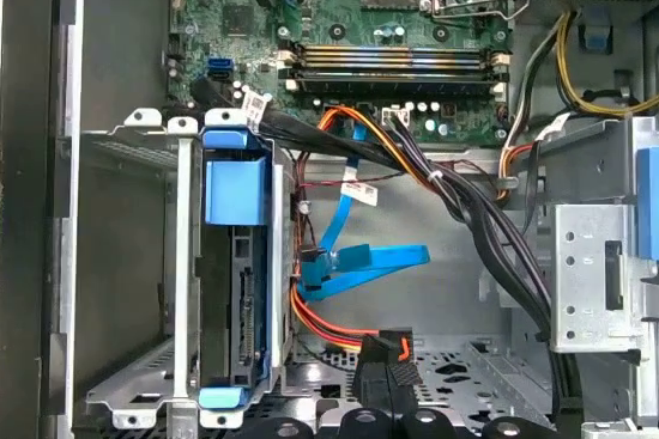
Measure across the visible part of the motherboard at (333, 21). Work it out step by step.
Real size ~ 24.3 cm
Edge pixels: (172, 15), (510, 29)
Apparent size = sqrt((510 - 172)**2 + (29 - 15)**2) = 338 px
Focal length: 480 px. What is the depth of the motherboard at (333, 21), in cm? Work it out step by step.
Depth = focal length * real size / apparent size = 480 * 24.3 / 338 = 34.5 cm
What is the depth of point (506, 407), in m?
0.239
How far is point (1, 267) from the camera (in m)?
0.175
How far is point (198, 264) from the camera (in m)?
0.198
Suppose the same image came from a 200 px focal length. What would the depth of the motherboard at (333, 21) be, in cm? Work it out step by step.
Depth = focal length * real size / apparent size = 200 * 24.3 / 338 = 14.4 cm
